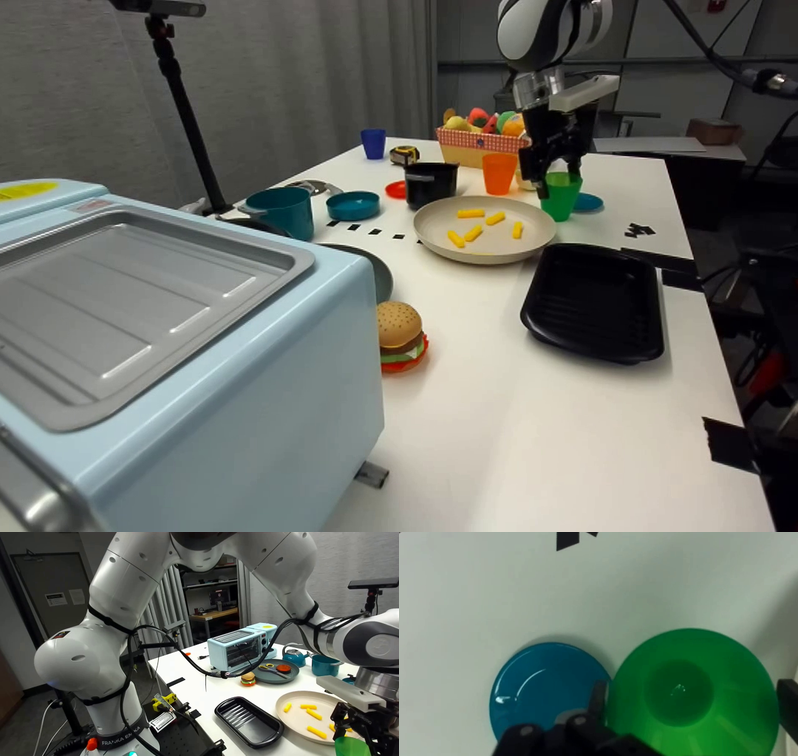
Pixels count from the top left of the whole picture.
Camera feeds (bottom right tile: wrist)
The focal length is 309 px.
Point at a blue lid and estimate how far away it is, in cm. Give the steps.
Pixel: (545, 687)
Edge pixels: (489, 714), (593, 657)
Apparent size = sqrt((593 - 489)**2 + (714 - 657)**2) = 119 px
Real size ~ 9.0 cm
Distance from the camera = focal length * real size / apparent size = 309 * 9.0 / 119 = 23.4 cm
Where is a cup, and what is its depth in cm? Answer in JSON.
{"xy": [682, 692], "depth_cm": 15.5}
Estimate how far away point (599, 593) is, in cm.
22.7
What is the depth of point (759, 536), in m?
0.210
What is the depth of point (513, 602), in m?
0.238
